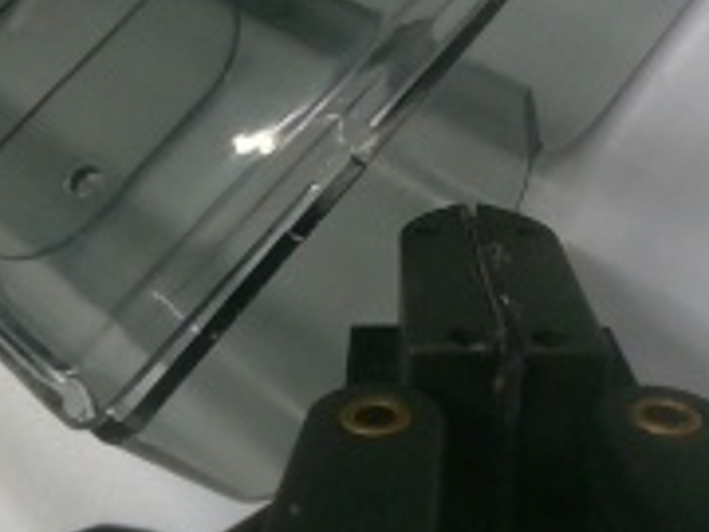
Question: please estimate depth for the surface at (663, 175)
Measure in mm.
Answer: 126 mm

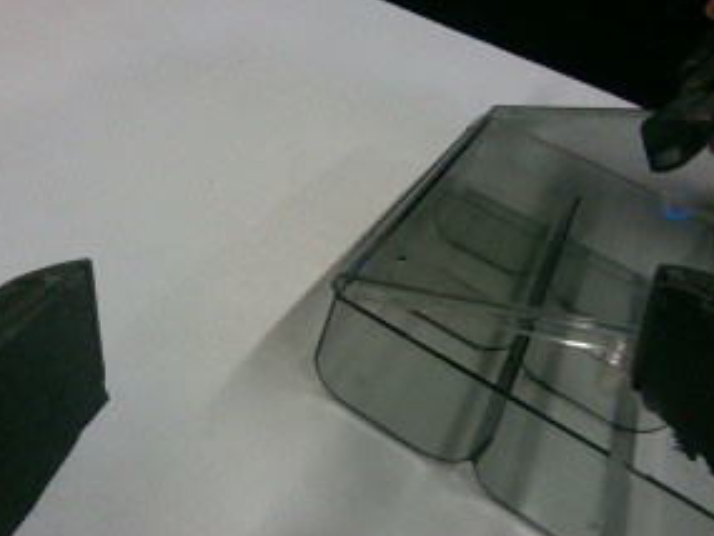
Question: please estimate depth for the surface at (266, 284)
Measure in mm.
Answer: 224 mm

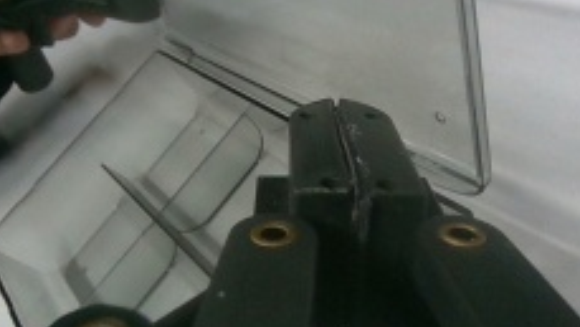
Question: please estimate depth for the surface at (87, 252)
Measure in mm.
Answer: 279 mm

